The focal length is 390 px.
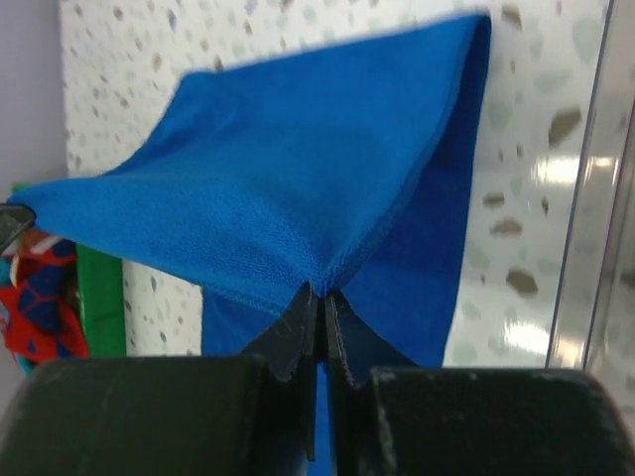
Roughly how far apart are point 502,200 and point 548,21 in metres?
0.112

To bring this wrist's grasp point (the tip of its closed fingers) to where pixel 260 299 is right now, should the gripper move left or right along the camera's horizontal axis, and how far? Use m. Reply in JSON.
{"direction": "left", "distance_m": 0.027}

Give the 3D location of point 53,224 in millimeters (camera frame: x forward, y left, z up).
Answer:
(279, 197, 14)

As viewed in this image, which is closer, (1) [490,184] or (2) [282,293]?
(2) [282,293]

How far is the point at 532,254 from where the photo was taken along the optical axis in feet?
0.841

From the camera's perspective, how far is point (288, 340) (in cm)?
8.8

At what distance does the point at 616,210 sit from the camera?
22.8 centimetres

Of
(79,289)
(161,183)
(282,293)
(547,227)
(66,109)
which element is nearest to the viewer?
(282,293)

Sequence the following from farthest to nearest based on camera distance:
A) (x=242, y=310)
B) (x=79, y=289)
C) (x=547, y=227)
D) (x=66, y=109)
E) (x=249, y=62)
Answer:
(x=66, y=109), (x=79, y=289), (x=242, y=310), (x=249, y=62), (x=547, y=227)

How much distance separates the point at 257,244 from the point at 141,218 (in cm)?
8.7

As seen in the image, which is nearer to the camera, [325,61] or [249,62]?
[325,61]

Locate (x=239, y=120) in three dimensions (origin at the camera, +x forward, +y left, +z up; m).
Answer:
(0.374, 0.082, 0.119)

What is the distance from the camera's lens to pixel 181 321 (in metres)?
0.499

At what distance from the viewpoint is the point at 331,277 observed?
5.22 inches

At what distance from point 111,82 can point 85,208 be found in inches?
14.72

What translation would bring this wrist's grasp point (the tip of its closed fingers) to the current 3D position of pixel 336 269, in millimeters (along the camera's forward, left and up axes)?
(-15, -5, 9)

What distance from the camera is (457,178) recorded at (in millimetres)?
275

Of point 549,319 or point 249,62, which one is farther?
point 249,62

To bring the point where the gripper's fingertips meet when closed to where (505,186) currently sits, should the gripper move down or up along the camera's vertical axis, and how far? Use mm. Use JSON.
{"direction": "up", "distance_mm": 56}

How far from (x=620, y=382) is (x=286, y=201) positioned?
231mm

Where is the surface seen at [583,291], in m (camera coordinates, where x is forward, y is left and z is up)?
(0.242, -0.162, -0.029)

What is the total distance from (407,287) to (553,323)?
10.2 cm

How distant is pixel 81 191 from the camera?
25.5cm

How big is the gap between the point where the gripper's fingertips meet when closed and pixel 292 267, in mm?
19

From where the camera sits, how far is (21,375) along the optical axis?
688 millimetres

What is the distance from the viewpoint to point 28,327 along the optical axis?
0.508m

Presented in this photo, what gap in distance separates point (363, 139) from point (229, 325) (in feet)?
0.863
